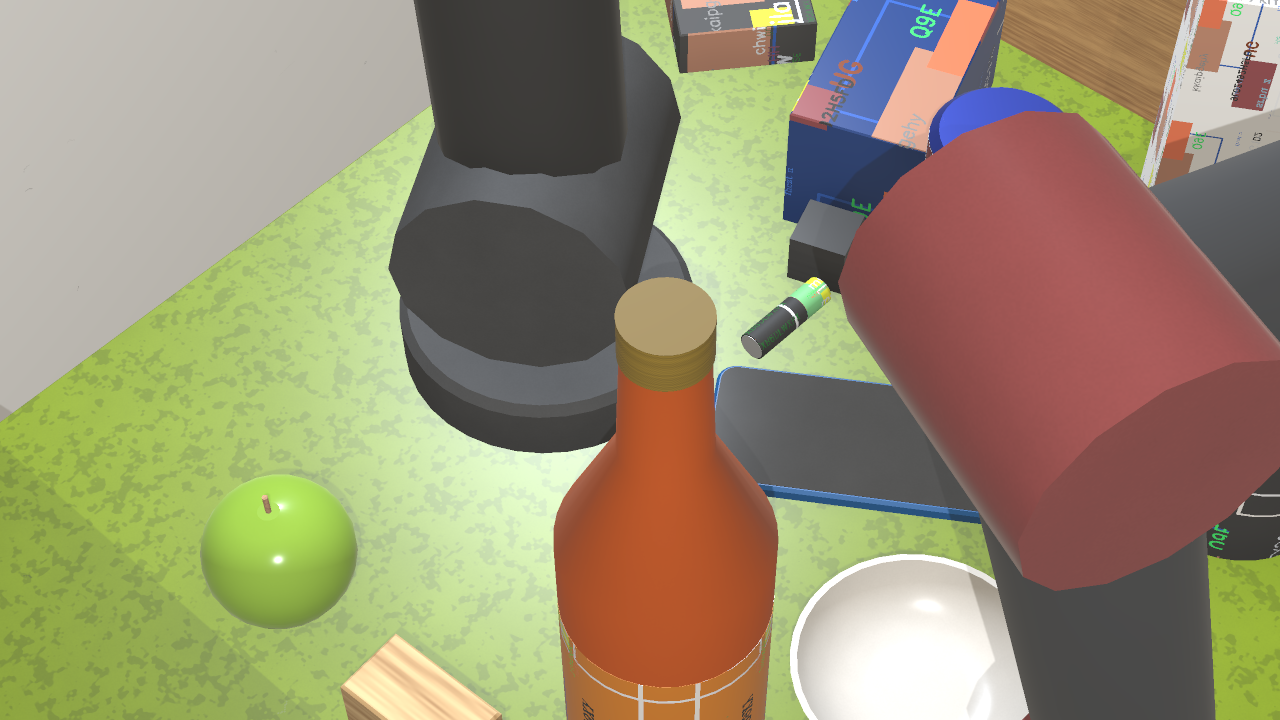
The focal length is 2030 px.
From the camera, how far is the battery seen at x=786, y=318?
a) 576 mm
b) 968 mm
b) 968 mm
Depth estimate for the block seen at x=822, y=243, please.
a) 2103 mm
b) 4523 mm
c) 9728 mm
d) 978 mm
d) 978 mm
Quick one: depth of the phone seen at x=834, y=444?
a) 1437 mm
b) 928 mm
b) 928 mm
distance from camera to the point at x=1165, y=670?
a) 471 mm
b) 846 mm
a) 471 mm
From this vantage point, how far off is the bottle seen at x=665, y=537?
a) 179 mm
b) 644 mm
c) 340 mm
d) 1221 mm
b) 644 mm
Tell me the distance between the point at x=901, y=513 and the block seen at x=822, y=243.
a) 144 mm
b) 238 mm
a) 144 mm
